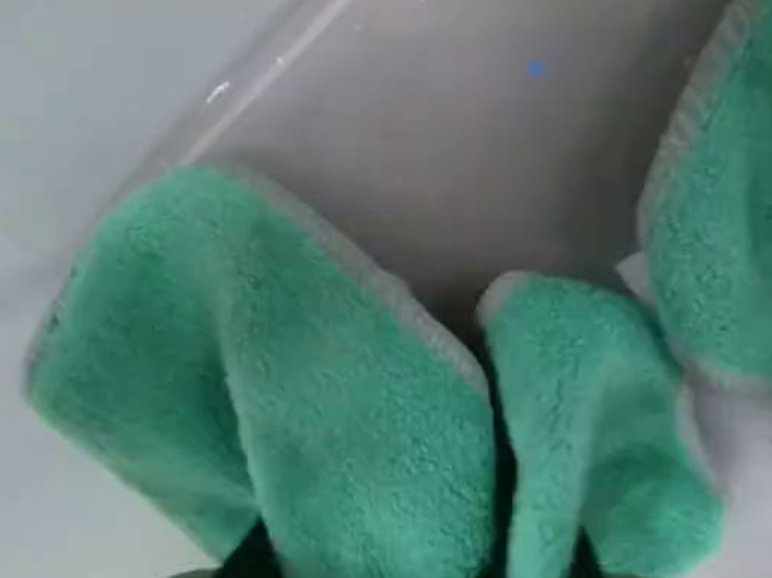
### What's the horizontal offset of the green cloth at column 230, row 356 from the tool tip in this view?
Left 3.8 centimeters.

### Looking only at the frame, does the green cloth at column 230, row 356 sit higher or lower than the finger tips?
Higher.

